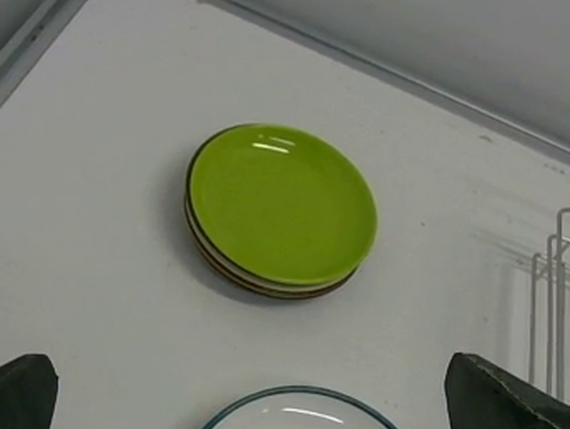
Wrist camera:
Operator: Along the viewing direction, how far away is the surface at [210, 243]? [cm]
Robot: 47.0 cm
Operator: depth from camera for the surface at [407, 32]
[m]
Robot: 0.704 m
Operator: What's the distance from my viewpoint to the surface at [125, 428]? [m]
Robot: 0.407 m
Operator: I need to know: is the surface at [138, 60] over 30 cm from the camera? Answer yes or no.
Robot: yes
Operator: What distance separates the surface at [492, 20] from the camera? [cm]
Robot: 67.5 cm
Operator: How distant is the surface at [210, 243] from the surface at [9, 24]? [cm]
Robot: 35.9 cm
